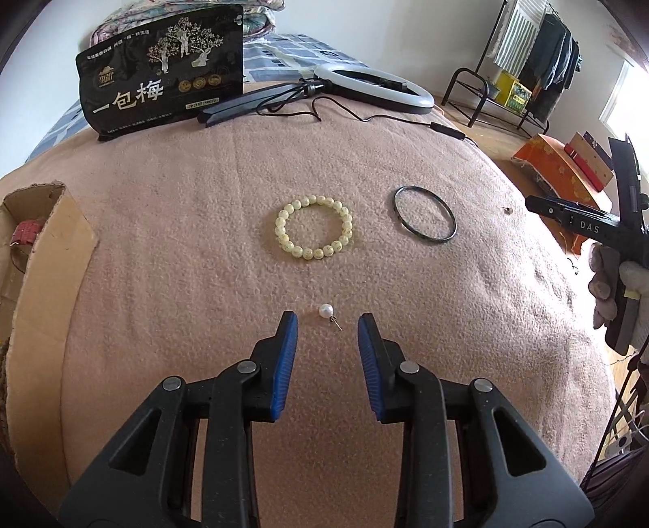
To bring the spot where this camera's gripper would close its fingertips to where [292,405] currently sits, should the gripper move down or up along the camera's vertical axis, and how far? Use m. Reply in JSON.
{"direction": "down", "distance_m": 0.047}

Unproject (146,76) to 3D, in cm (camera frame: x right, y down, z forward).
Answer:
(-22.3, -22.4, 18.9)

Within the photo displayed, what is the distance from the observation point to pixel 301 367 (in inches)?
5.21

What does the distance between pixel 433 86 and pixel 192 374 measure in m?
2.27

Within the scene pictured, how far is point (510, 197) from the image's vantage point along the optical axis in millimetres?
285

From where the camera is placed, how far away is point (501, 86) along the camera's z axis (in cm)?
124.8

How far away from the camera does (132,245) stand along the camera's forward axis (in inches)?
6.05

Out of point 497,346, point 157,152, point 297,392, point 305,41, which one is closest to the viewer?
point 297,392

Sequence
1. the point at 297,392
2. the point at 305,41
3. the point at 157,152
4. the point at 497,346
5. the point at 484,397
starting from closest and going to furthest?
the point at 484,397, the point at 297,392, the point at 497,346, the point at 157,152, the point at 305,41

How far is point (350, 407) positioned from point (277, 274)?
0.10m

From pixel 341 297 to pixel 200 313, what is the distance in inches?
3.58

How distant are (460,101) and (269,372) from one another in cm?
241.8

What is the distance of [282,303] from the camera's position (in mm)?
153

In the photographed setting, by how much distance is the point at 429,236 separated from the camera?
20.8 centimetres

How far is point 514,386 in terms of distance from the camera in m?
0.14

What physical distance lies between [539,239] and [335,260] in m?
0.30

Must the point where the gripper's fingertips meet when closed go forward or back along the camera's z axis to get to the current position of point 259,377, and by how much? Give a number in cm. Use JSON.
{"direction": "back", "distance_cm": 5.8}

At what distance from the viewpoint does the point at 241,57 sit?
0.23 metres

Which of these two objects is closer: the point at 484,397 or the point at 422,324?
the point at 484,397

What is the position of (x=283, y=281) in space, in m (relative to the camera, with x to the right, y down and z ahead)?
(-0.027, 0.017, 0.162)

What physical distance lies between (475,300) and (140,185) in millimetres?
319

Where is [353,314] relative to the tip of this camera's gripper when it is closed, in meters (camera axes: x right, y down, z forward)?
(0.018, 0.003, 0.025)

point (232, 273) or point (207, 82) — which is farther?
point (207, 82)

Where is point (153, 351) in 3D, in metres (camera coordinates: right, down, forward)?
(-0.105, 0.059, 0.118)

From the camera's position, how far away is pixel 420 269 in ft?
0.60

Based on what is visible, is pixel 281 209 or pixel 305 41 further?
pixel 305 41

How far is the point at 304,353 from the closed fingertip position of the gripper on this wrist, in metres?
0.03
